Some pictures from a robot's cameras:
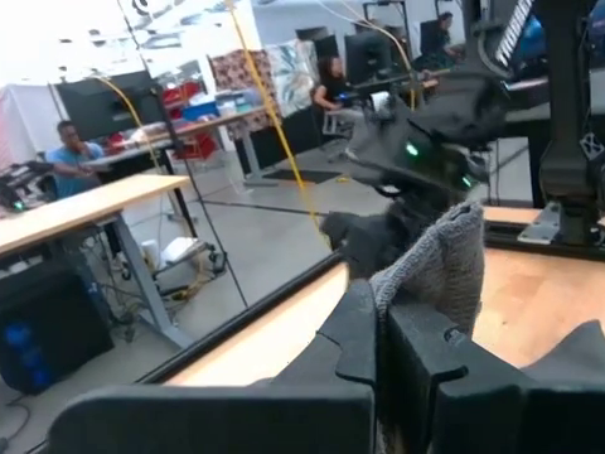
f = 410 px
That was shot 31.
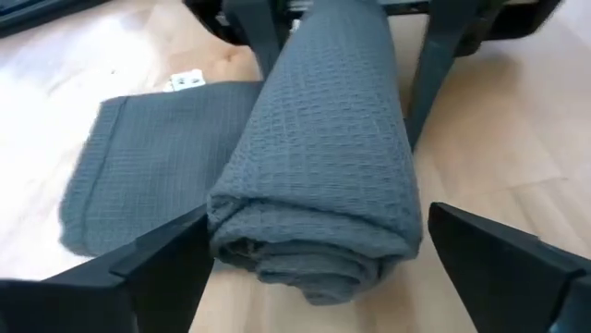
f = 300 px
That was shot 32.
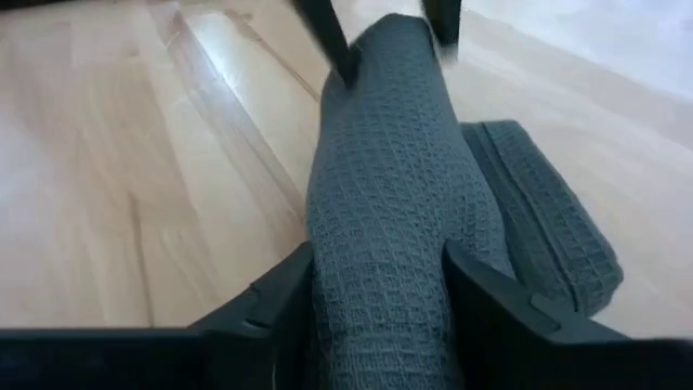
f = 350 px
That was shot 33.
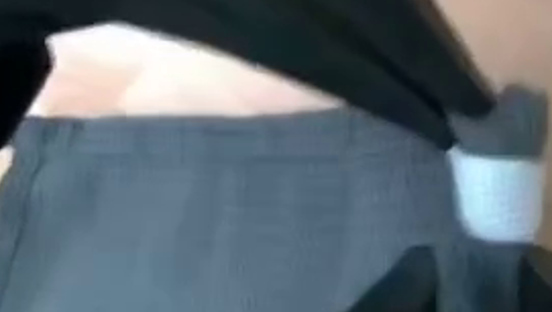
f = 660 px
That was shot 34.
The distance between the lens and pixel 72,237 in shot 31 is 240 cm.
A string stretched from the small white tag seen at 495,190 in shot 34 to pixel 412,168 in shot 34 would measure 7 cm.
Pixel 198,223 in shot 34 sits 23 cm from the camera.
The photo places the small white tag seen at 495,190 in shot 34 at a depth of 11 cm.
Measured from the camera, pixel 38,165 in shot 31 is 281 cm away.
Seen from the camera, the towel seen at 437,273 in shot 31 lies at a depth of 10 cm.
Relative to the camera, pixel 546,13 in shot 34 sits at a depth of 16 cm.
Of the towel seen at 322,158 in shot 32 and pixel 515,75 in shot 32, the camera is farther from pixel 515,75 in shot 32.
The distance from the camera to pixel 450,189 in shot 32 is 13 cm.
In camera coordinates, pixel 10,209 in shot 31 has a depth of 272 cm.
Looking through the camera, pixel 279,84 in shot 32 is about 11 cm away.
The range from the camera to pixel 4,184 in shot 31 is 271 cm.
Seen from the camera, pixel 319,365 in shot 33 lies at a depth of 8 cm.
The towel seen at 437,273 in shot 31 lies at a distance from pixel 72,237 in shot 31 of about 265 cm.
